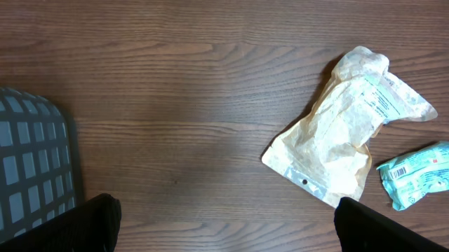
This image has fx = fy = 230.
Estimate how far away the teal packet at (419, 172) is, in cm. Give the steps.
Actual size ≈ 6.4 cm
Edge pixels: (411, 153), (428, 192)
Apparent size = √((428 - 411)² + (192 - 153)²) = 43 px
Distance = focal length × actual size / apparent size = 230 × 6.4 / 43 = 34.2 cm
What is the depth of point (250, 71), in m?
0.361
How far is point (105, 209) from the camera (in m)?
0.088
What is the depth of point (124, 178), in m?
0.362
